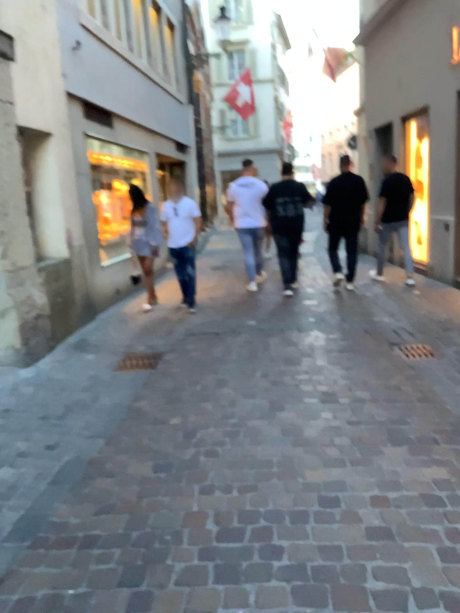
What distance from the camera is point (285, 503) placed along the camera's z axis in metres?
2.25

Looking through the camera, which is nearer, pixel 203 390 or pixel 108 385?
pixel 203 390

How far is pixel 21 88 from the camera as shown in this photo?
4375 mm

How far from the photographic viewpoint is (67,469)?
2729 mm

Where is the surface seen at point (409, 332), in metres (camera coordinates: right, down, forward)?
(1.59, 0.29, 4.53)

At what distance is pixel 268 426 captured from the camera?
3.03 meters

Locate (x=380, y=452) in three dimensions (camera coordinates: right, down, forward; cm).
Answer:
(78, 79, 265)

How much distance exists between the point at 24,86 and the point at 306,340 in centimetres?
325

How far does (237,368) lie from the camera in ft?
13.2

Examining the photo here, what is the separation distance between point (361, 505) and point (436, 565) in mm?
399

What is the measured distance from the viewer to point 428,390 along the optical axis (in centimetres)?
367

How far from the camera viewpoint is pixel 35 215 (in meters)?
4.68

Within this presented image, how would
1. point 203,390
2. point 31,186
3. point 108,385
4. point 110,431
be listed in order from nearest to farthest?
1. point 110,431
2. point 203,390
3. point 108,385
4. point 31,186

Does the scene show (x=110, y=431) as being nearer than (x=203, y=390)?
Yes

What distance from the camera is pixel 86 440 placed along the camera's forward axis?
9.98 ft

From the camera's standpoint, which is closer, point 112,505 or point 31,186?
point 112,505

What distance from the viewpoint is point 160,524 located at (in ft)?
7.11

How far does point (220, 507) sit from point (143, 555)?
0.41 m

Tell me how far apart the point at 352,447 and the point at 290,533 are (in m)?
0.81

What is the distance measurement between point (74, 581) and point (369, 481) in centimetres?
133

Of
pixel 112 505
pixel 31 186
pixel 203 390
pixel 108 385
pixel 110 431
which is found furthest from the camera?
pixel 31 186

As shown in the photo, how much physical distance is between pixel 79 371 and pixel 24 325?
730 millimetres

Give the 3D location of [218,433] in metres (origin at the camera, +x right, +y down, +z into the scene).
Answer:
(-0.06, 0.77, 2.97)
